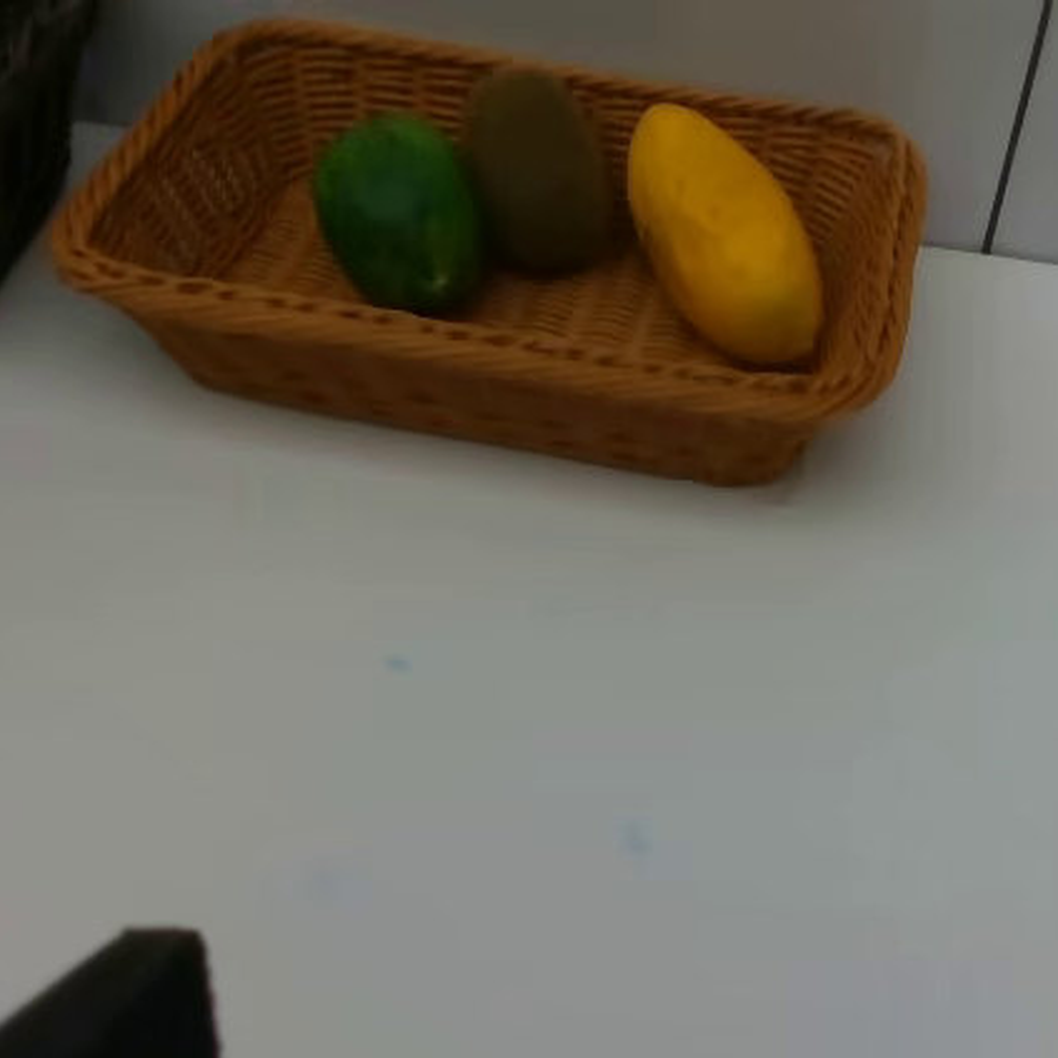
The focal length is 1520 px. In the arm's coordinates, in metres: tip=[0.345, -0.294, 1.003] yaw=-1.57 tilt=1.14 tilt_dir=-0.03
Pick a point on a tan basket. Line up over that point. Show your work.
Tan basket: at (719, 426)
Where the gripper would land: below the picture
Offset right in the picture ≈ 0.033 m
Offset up in the picture ≈ 0.341 m
Picture right, in the arm's axes = (cos(yaw), sin(yaw)) = (cos(-1.57), sin(-1.57)) = (0.001, -1.000)
Picture up, in the arm's axes = (-sin(yaw), cos(yaw)) = (1.000, 0.001)
Move = offset right * picture right + offset up * picture up = 0.033 * (0.001, -1.000) + 0.341 * (1.000, 0.001) = (0.341, -0.033) m
Target = tip + move = (0.345, -0.294) + (0.341, -0.033) = (0.686, -0.327) m
Length of the move = sqrt(0.341^2 + (-0.033)^2) = 0.343 m
Lined up to begin with (within 0.02 m)? 0.343 >= 0.02, so no
